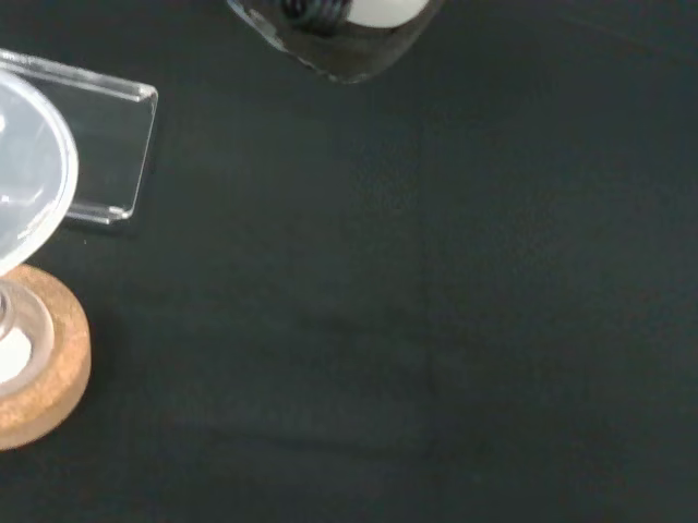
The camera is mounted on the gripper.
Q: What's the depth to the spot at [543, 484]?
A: I'd estimate 374 mm.
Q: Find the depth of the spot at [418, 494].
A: 348 mm, roughly.
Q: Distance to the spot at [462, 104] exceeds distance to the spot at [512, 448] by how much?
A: Just about 133 mm.
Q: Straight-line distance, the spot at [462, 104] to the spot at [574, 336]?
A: They're about 196 mm apart.
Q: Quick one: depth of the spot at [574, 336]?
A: Looks like 433 mm.
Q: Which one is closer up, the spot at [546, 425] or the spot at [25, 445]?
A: Looks like the spot at [25, 445].
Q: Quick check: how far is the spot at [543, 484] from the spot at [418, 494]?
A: Best guess: 77 mm.
